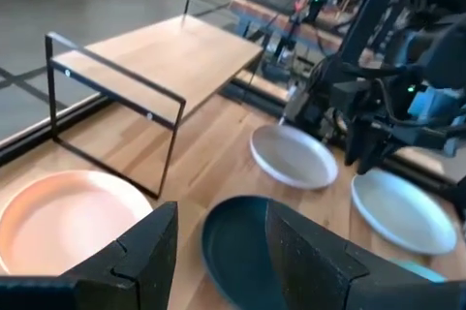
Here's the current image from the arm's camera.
With the gripper as reference, the black plate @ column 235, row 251 sits to the right.
Ignoring sideways offset, the black plate is ahead of the fingertips along the gripper's axis by 10.6 inches.
